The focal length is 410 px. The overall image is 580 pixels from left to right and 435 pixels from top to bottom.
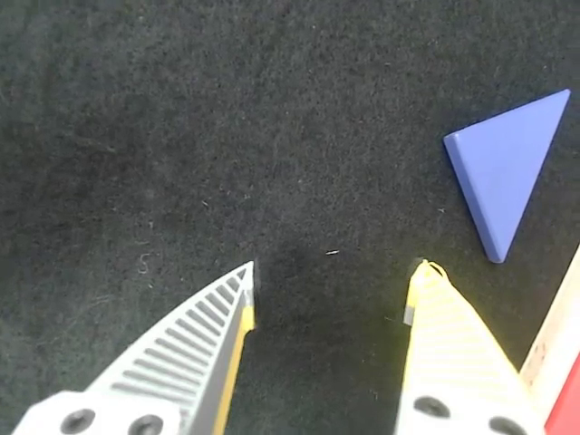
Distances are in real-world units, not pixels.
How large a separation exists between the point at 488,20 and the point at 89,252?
163mm

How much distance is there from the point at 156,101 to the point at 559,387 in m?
0.17

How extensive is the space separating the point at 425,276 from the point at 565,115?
8.8 cm

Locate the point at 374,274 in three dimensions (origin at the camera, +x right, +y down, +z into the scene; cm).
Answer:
(3.3, 2.2, 14.6)

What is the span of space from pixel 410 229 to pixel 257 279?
57 mm

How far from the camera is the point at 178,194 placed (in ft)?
0.46

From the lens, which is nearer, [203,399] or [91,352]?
[203,399]

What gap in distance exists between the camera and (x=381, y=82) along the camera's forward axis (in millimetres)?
147

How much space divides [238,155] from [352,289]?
0.202 feet

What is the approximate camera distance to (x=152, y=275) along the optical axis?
139 millimetres

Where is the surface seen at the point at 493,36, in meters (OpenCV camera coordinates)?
(0.078, -0.064, 0.151)

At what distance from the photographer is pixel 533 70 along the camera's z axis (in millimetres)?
152

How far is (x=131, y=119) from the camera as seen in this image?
0.458 ft

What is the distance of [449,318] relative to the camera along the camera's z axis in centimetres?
10.3

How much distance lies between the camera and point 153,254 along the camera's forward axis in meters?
0.14

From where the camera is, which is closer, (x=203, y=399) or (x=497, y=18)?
(x=203, y=399)

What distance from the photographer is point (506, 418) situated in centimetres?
7.0

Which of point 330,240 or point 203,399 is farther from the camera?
point 330,240

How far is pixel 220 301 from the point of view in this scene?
0.11 metres

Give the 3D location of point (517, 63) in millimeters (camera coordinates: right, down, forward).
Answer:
(87, -54, 152)
